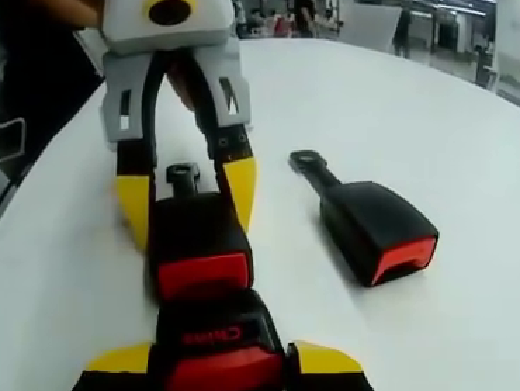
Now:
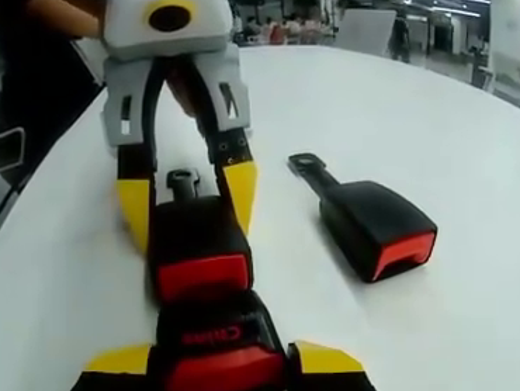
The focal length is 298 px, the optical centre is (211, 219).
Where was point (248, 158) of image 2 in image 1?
[248, 154]
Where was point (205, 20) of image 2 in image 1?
[206, 14]
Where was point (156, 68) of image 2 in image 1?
[156, 62]
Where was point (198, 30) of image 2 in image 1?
[199, 24]
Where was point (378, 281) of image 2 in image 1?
[377, 285]
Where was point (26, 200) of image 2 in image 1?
[24, 194]
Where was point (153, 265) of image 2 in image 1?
[153, 262]
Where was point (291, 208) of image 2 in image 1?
[291, 207]
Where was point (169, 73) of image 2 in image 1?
[169, 67]
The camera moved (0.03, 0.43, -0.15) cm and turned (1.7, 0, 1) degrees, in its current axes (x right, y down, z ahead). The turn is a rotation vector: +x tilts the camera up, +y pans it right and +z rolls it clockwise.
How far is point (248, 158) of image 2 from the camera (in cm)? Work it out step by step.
Match in image 1: (248, 154)
Lens distortion: small
With the camera's turn undone = (248, 154) rotated by (-1.7, 0, -1) degrees = (247, 163)
Disparity in y = 163 − 158 = 5 px, too small to triangulate
Estimated depth ≈ 18.8 cm
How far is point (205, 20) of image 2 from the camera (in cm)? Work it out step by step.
Match in image 1: (206, 14)
Lens distortion: too large to triangulate
Estimated depth ≈ 13.2 cm
